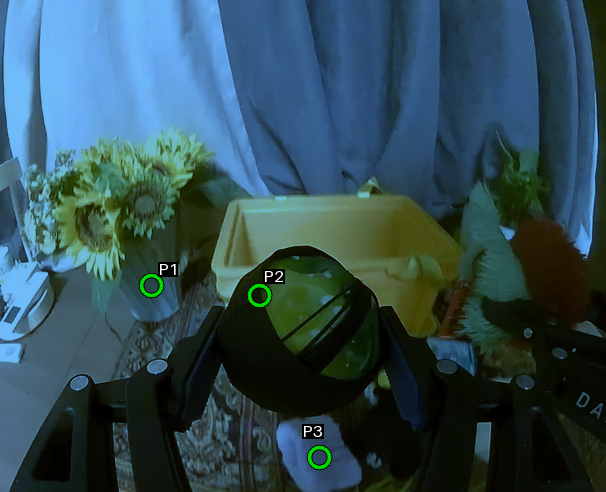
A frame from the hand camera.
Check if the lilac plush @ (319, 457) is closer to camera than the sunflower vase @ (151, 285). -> Yes.
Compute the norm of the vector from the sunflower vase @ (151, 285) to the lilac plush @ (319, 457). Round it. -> 0.30 meters.
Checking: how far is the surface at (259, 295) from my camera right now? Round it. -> 0.09 meters.
